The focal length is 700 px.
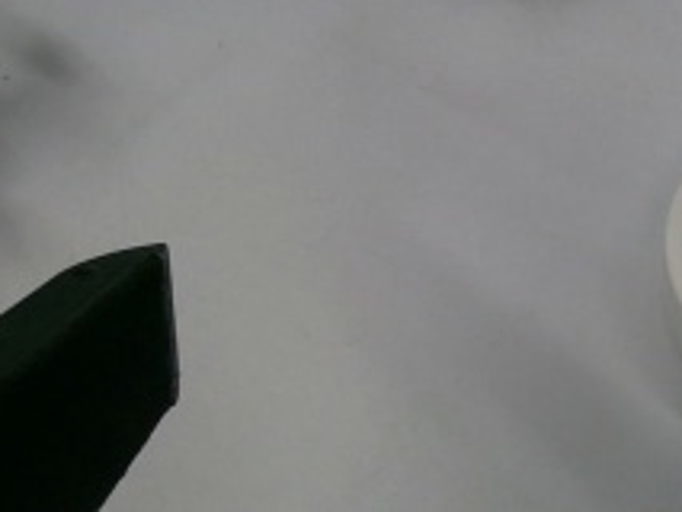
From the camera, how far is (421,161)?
279 mm

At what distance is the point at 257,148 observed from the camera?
317 mm

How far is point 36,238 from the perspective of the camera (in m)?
0.340

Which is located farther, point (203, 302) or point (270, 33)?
point (270, 33)

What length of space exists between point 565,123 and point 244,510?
0.180 meters

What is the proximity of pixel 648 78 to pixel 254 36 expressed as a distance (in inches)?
7.82

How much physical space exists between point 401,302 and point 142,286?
16.9cm

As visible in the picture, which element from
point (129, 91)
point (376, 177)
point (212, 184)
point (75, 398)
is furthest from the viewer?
point (129, 91)

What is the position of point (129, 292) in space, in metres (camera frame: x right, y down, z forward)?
(-0.024, 0.004, 0.085)

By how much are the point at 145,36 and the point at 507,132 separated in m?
0.226

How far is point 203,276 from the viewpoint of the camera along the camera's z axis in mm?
291

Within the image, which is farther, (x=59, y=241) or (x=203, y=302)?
(x=59, y=241)

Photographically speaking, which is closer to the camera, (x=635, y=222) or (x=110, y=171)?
(x=635, y=222)

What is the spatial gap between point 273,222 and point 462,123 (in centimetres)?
8.8

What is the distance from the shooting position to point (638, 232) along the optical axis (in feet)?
0.746

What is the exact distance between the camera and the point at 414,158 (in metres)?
0.281

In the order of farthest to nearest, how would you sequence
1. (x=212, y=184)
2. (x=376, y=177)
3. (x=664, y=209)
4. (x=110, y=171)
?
(x=110, y=171)
(x=212, y=184)
(x=376, y=177)
(x=664, y=209)

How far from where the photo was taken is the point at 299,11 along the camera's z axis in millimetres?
359

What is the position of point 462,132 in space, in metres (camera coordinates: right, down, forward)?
(0.050, -0.050, 0.278)

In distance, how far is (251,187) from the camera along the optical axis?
306 millimetres

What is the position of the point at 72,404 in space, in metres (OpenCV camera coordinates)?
(-0.027, 0.015, 0.075)

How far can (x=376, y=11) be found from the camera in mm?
337
